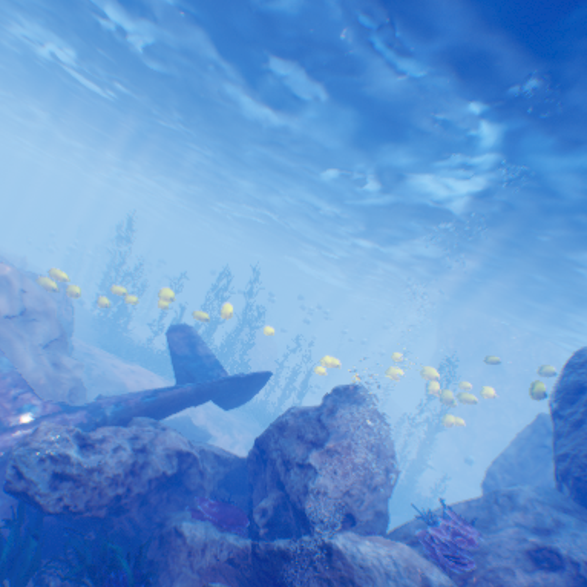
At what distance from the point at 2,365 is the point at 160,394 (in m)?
3.59

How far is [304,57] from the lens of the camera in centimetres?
1496

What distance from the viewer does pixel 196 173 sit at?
34631 mm

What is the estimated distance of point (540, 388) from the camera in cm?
1280

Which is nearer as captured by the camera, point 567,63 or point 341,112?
point 567,63

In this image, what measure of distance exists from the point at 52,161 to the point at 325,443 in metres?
63.3

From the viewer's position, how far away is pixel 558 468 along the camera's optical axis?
30.8ft

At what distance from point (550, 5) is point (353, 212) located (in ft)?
58.5

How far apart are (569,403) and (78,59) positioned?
23145mm

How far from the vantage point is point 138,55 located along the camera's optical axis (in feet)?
64.5

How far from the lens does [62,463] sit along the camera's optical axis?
766cm

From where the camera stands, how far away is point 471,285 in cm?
3252

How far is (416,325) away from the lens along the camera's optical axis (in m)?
66.9

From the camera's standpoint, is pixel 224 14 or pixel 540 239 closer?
pixel 224 14

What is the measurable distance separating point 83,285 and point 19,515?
49247 mm

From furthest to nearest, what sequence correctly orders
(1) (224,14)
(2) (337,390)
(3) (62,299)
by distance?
(3) (62,299) → (1) (224,14) → (2) (337,390)

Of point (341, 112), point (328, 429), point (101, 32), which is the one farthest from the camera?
point (101, 32)

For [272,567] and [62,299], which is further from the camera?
[62,299]

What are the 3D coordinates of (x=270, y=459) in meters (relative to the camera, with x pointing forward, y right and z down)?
(9.35, -0.47, 3.32)

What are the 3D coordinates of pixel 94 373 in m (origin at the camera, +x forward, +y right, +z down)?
(20.15, -8.57, 3.48)

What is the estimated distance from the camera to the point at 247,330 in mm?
41707

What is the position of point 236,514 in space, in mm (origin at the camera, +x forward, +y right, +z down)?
(8612, -1072, 4154)

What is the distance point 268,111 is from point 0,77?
22.2 metres
